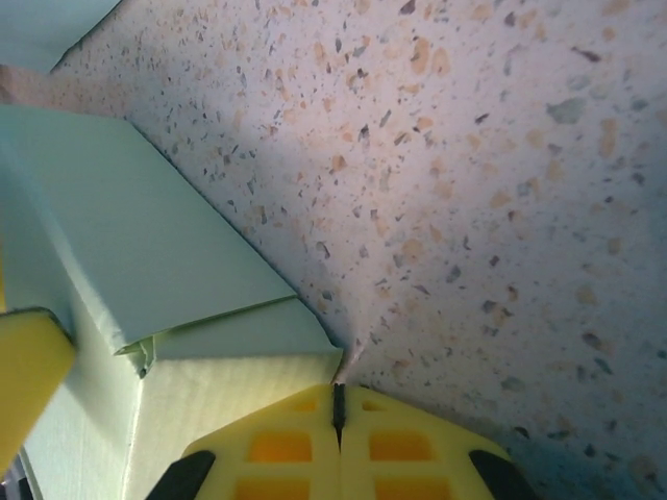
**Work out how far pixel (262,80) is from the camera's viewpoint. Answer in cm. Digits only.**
9.7

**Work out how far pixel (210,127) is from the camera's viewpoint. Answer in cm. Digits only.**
11.4

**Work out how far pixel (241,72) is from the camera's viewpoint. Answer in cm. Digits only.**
10.2

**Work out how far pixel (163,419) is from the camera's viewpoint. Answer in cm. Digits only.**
8.0

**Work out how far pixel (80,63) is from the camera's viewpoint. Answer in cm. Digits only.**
17.1

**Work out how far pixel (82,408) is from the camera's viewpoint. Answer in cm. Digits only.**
10.0

